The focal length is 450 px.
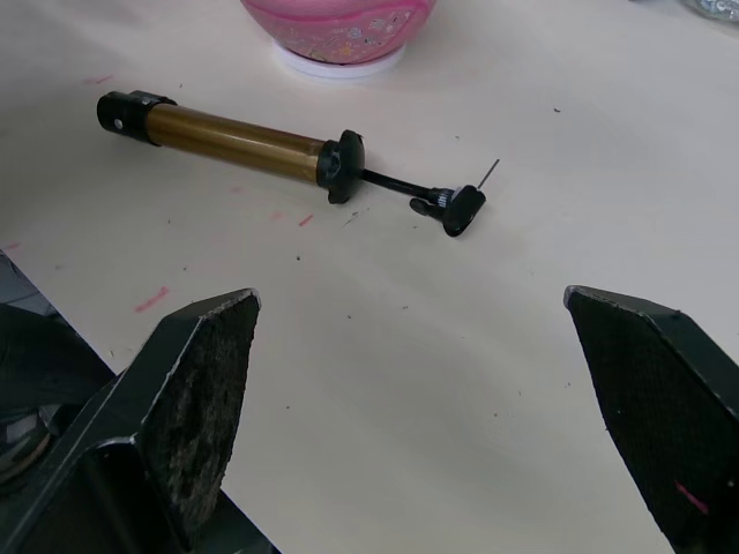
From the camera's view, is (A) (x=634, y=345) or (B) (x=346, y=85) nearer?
(A) (x=634, y=345)

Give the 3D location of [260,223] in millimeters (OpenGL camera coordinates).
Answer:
(-66, 31, -274)

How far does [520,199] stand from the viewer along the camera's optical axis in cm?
29.5

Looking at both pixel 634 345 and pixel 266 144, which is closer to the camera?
pixel 634 345

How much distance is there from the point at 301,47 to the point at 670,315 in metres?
0.33

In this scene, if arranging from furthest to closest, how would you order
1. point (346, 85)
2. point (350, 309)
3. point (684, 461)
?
1. point (346, 85)
2. point (350, 309)
3. point (684, 461)

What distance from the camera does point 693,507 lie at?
0.07m

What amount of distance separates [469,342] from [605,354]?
147 mm

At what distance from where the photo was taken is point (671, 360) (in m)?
0.07

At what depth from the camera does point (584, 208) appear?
11.55 inches

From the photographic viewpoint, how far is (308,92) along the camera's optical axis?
0.35 metres

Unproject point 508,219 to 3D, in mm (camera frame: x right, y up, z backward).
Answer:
(87, 34, -284)

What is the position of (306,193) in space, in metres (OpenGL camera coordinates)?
(-0.040, 0.052, -0.290)

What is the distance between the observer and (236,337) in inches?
3.42

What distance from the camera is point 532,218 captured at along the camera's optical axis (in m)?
0.29

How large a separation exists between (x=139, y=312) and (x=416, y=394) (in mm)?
149

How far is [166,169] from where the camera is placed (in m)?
0.30

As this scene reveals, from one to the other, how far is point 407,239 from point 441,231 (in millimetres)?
23

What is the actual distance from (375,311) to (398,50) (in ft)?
0.79

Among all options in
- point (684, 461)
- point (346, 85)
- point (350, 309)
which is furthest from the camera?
point (346, 85)

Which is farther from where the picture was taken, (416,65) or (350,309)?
(416,65)

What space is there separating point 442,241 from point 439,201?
0.079ft

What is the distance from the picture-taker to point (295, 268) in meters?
0.26
